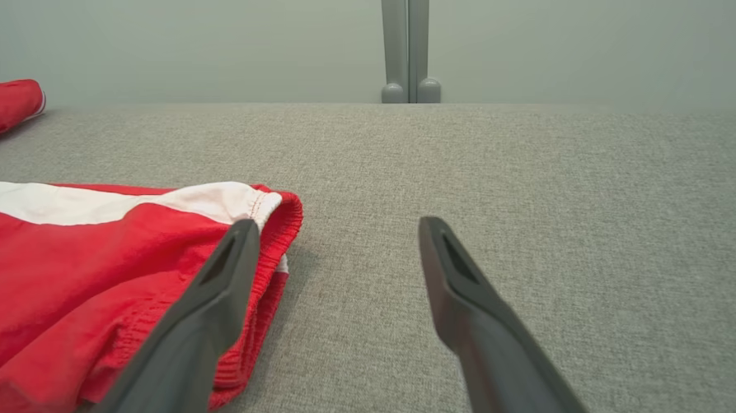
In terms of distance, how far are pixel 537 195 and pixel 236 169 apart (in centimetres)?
20.7

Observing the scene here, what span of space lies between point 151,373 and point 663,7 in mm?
695

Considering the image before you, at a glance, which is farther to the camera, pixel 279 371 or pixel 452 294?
pixel 279 371

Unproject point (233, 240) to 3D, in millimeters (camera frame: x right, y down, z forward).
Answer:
(-32, 8, 96)

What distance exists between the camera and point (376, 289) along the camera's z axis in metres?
0.211

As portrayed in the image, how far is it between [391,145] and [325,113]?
0.091m

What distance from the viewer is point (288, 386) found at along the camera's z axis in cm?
17.7

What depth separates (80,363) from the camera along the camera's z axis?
0.154 meters

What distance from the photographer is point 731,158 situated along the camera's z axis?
0.937 ft

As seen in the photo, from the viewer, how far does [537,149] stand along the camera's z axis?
11.96 inches

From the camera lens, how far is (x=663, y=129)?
1.043 ft

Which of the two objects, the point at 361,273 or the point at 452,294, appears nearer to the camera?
the point at 452,294

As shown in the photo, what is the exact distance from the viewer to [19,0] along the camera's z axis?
0.657 m

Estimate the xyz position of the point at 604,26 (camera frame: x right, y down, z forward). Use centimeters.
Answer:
(32.0, -24.5, 57.4)

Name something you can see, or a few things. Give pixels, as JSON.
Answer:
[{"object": "garment", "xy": [43, 299]}]

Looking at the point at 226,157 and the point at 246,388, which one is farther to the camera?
the point at 226,157

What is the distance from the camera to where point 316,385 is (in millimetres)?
177

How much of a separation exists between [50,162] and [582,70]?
68.3 centimetres
